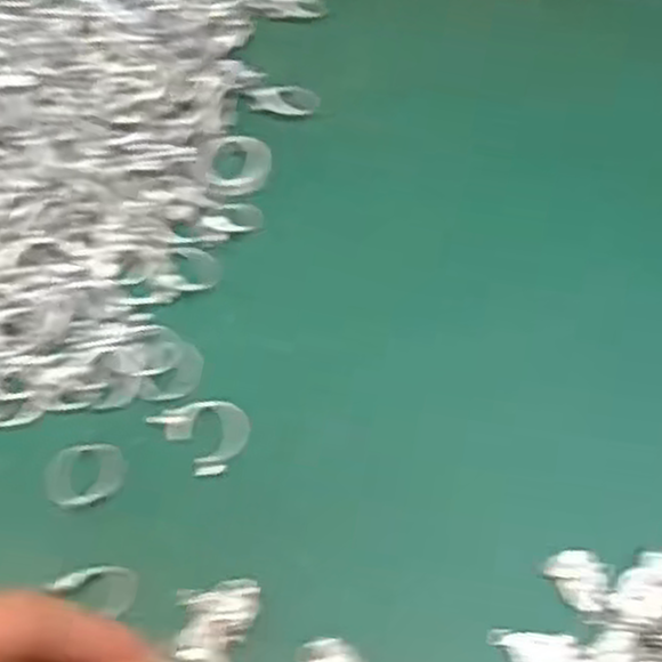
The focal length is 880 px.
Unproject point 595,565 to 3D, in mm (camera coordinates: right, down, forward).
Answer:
(86, 75, 282)

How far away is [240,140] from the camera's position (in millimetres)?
383

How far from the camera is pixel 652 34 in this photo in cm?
41.9

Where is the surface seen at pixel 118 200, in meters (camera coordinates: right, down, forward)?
(-0.083, -0.052, 0.359)

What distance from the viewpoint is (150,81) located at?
387 millimetres

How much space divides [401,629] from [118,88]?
265mm

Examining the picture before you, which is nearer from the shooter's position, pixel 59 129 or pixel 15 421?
pixel 15 421

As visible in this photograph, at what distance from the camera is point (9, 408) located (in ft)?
1.07

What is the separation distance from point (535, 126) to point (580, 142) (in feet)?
0.08

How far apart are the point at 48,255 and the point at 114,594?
0.425 feet

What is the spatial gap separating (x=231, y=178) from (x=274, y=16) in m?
0.10

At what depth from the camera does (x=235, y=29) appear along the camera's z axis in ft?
1.36

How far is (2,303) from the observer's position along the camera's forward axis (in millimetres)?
331

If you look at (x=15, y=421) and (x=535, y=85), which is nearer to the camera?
(x=15, y=421)

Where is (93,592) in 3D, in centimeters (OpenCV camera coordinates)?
(-7.3, 8.1, 29.3)

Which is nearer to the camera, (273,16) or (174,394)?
(174,394)

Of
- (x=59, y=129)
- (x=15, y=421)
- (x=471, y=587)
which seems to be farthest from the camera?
(x=471, y=587)

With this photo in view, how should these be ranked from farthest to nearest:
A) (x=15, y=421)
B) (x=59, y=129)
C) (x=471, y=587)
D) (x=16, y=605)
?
(x=471, y=587), (x=59, y=129), (x=15, y=421), (x=16, y=605)

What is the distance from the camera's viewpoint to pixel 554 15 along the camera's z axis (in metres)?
0.42

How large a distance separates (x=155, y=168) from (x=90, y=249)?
44 millimetres

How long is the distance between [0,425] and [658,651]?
228 mm

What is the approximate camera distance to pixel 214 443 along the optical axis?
1.044 ft

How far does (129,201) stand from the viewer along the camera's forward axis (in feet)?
1.18
